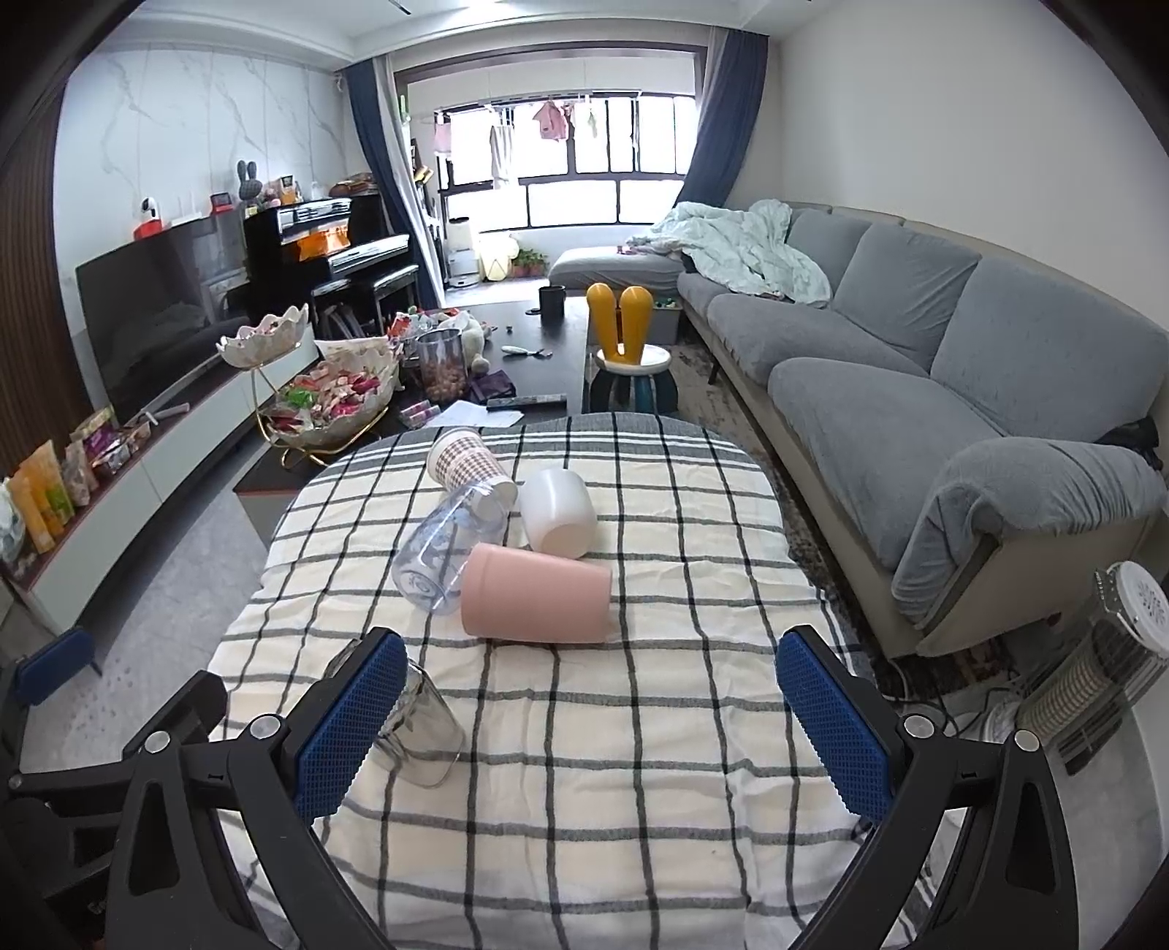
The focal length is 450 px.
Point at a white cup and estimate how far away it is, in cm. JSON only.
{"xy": [557, 512], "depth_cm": 39.0}
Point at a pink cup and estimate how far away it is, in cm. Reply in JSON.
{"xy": [521, 595], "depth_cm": 31.3}
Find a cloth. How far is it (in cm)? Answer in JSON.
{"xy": [736, 248], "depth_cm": 199.3}
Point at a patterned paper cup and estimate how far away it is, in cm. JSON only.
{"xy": [460, 460], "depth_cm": 45.3}
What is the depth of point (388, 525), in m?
0.464
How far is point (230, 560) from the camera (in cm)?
110.7
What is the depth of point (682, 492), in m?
0.493
